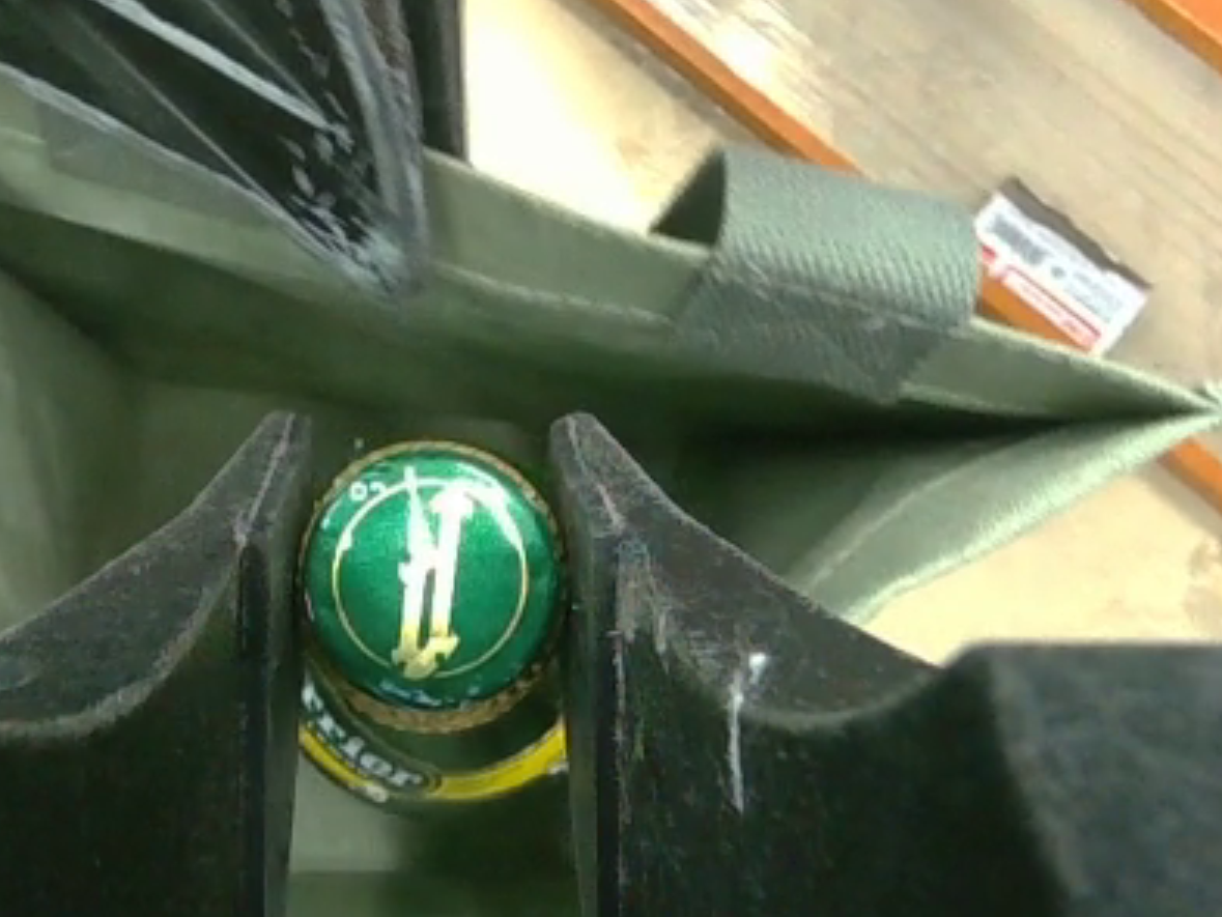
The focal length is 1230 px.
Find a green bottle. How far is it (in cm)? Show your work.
Location: (433, 585)
Edges: (306, 623), (561, 623)
Apparent size = 561 - 306 = 255 px
Physical size: about 2.5 cm
Distance from the camera = focal length * physical size / apparent size = 1230 * 2.5 / 255 = 12.1 cm
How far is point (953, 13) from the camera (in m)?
0.517
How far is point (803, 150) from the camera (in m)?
0.476
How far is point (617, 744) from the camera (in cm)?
10.2
